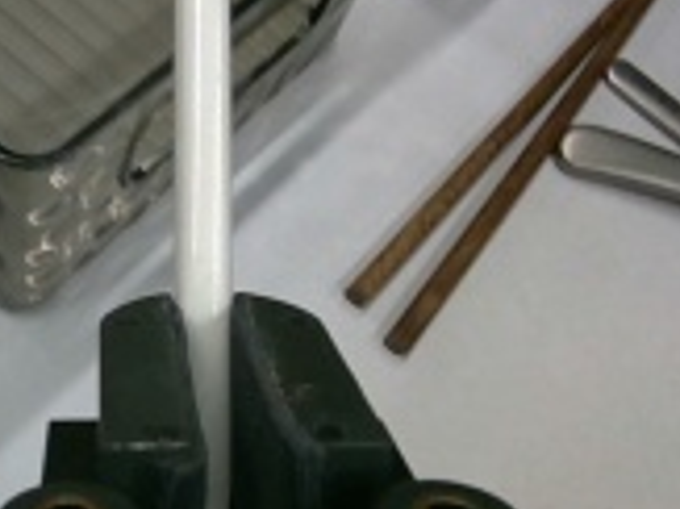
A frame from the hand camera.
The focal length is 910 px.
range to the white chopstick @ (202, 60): 88 mm.
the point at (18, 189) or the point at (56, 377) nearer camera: The point at (18, 189).
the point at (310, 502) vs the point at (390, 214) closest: The point at (310, 502).
